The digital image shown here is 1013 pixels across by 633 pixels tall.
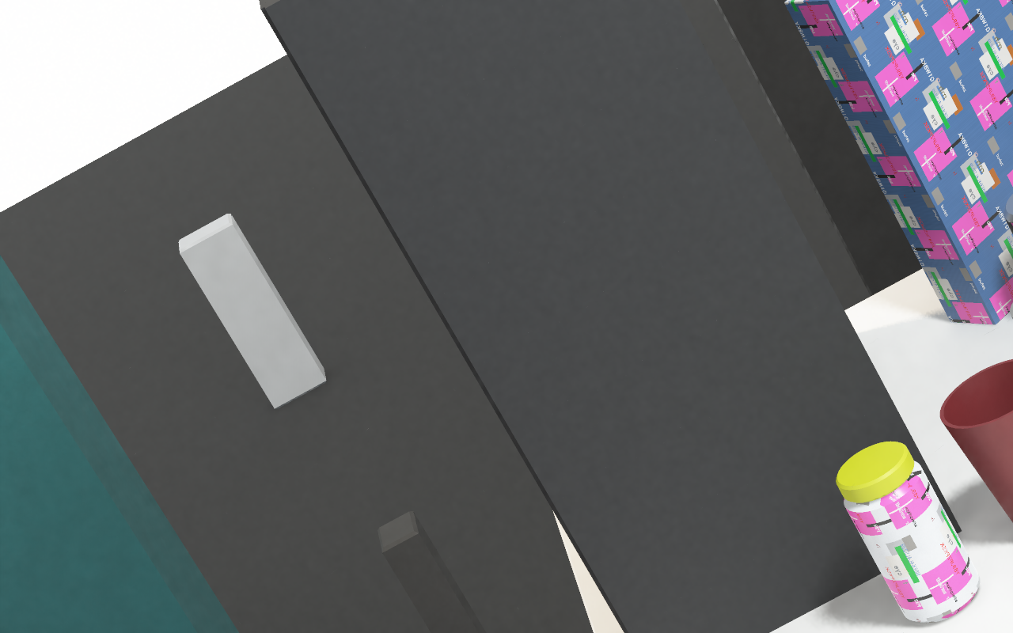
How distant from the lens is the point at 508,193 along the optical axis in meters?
2.543

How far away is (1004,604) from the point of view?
8.381ft

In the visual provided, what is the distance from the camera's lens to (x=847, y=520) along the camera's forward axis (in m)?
2.661

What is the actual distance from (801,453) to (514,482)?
2339mm

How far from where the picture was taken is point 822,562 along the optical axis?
2671 millimetres

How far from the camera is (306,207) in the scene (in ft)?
20.964

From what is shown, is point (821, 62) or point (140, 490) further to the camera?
point (140, 490)

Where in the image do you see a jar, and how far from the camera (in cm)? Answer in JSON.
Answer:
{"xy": [908, 532], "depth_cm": 254.2}

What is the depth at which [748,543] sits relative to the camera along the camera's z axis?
8.723 ft

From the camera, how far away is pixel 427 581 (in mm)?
4318

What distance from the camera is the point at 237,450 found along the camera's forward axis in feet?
18.258

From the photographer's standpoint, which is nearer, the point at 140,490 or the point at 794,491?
the point at 794,491

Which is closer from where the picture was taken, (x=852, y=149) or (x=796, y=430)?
(x=796, y=430)

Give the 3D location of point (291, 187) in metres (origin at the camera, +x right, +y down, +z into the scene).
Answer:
(-0.389, -0.233, 6.525)

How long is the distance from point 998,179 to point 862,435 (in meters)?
0.383

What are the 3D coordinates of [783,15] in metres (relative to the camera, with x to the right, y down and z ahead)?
(0.327, -0.356, 4.270)

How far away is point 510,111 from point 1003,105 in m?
0.577

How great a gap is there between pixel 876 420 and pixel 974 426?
104 mm
